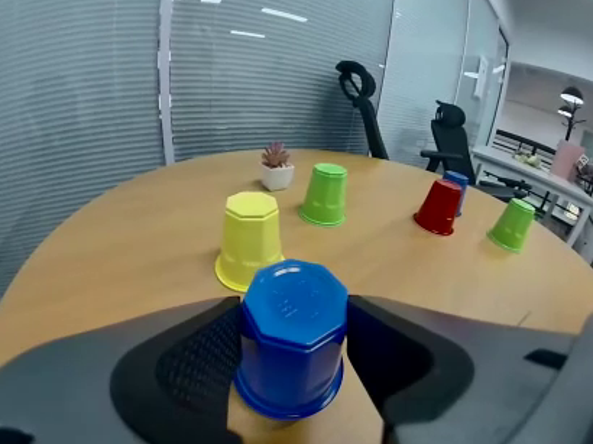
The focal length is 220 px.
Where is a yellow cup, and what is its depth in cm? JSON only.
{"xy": [252, 245], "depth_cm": 18.2}
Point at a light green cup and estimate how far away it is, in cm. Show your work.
Location: (326, 201)
Edge pixels: (307, 193), (345, 195)
Apparent size = sqrt((345 - 307)^2 + (195 - 193)^2) = 38 px
Real size ≈ 5.4 cm
Depth = focal length * real size / apparent size = 220 * 5.4 / 38 = 31.3 cm
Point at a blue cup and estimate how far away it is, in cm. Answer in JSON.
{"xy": [292, 330], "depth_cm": 7.8}
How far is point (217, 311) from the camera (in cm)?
7.8
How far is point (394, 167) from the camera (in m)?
0.671
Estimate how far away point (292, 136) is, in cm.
100.0
